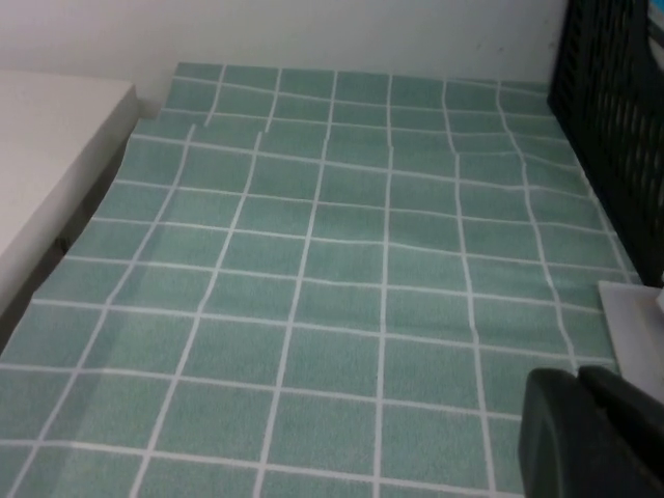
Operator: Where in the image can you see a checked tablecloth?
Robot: <311, 270>
